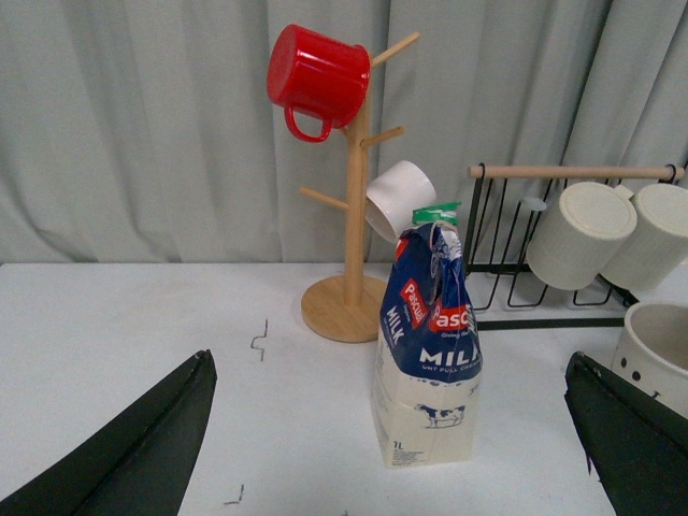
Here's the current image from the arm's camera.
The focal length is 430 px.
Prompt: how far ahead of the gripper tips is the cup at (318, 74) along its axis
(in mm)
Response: about 305mm

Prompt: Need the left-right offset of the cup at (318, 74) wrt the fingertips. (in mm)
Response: 29mm left

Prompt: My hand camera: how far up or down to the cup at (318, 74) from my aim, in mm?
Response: 29mm up

